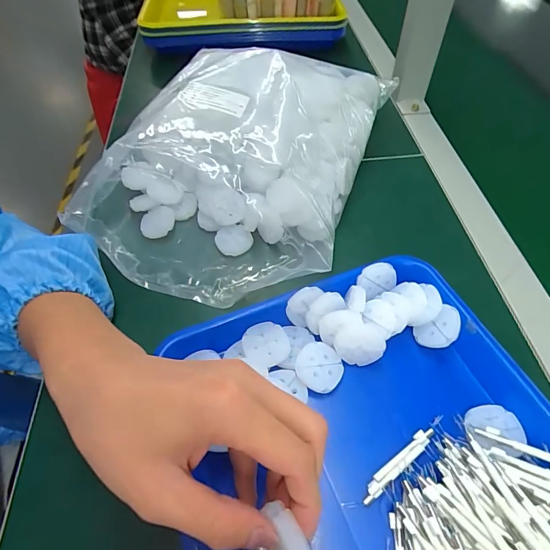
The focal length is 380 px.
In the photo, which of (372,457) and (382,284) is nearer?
(372,457)

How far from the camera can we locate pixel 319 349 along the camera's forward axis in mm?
289

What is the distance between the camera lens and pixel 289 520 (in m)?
0.18

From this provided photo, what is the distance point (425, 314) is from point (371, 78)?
320mm

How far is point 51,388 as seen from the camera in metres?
0.21

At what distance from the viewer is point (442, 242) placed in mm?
474

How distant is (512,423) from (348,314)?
133mm

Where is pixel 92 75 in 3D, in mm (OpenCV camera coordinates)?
(-594, -650, 1227)

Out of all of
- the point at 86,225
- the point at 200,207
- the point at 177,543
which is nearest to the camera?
the point at 177,543

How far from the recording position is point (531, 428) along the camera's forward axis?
9.94 inches

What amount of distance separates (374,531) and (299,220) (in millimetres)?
253

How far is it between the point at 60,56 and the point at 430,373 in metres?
1.49

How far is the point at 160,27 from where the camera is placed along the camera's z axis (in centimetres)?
64.5

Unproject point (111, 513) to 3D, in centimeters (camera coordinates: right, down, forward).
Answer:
(-12.2, 17.9, 28.3)

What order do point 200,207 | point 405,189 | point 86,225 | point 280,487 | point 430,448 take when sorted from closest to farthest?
1. point 280,487
2. point 430,448
3. point 86,225
4. point 200,207
5. point 405,189

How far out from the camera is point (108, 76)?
1197 millimetres

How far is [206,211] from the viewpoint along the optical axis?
397mm

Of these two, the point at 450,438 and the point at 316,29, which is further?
the point at 316,29

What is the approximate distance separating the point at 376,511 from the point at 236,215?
279 mm

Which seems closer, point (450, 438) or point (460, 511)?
point (460, 511)

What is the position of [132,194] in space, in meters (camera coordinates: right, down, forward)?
(-0.158, -0.089, 0.421)

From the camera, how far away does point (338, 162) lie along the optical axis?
39.2 cm
